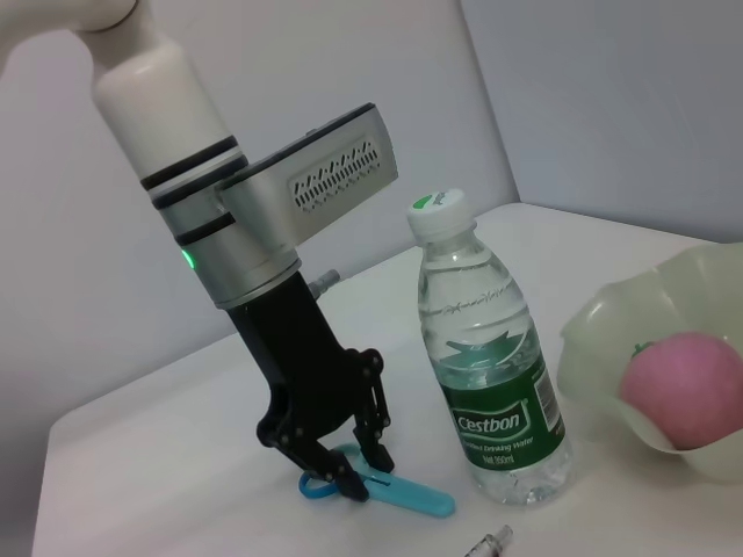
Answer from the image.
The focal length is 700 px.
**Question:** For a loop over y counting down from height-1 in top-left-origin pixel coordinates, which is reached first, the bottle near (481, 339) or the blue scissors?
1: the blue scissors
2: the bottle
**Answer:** 1: the blue scissors

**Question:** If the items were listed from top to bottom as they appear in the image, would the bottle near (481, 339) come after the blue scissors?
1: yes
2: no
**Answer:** 2: no

